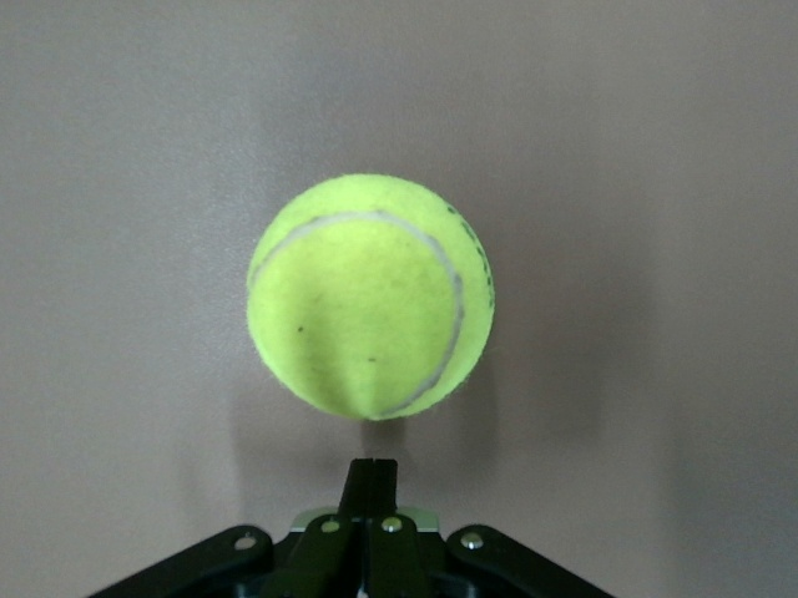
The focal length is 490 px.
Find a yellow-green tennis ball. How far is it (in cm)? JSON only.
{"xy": [369, 305], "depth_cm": 10.8}
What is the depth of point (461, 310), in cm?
11.5
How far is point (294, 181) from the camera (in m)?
0.160
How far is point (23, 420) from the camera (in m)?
0.161
